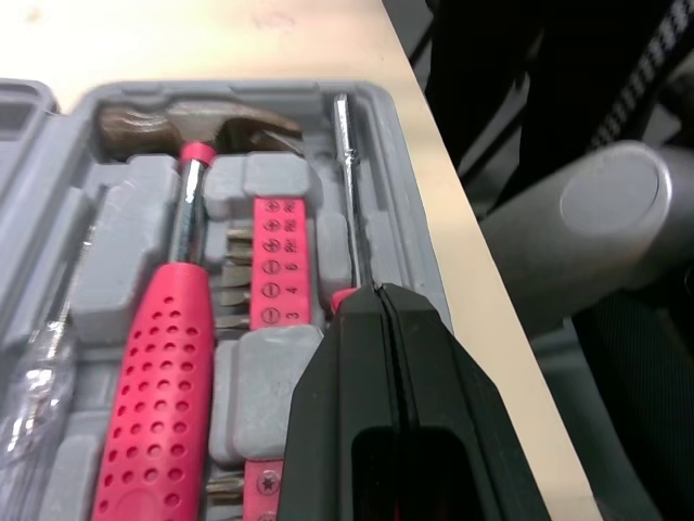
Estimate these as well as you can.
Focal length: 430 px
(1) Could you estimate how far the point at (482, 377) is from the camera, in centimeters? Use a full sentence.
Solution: Seen from the camera, the point at (482, 377) lies at a depth of 6.6 centimeters.
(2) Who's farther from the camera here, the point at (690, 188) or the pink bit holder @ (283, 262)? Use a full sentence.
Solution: Between the point at (690, 188) and the pink bit holder @ (283, 262), the more distant from the lens is the point at (690, 188).
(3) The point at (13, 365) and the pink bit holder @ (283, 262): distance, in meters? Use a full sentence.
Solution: The 3D distance between the point at (13, 365) and the pink bit holder @ (283, 262) comes to 0.067 meters.
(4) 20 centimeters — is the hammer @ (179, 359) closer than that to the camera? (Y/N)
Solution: Y
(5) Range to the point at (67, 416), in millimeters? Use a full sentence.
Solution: Looking through the camera, the point at (67, 416) is about 97 millimeters away.
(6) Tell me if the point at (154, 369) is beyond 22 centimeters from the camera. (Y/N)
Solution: N
